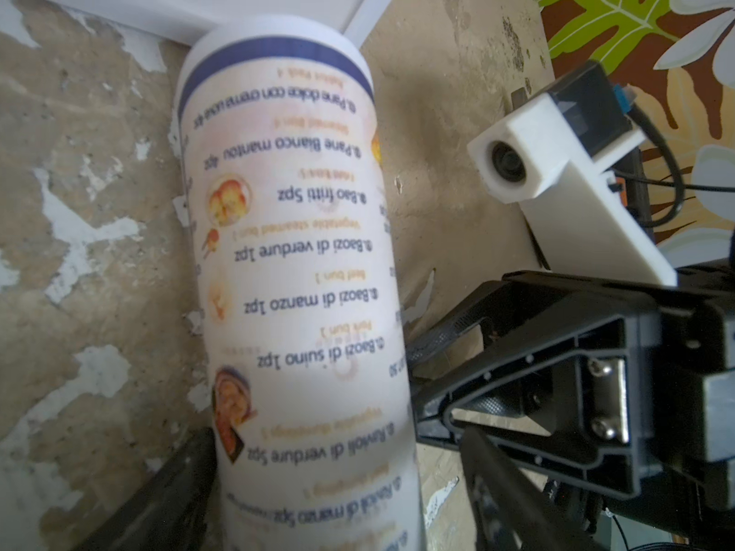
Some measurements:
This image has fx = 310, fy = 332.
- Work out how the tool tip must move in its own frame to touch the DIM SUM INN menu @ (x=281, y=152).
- Left 1.5 centimeters; up 7.8 centimeters; forward 2.0 centimeters.
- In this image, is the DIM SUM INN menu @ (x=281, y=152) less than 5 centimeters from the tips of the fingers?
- No.
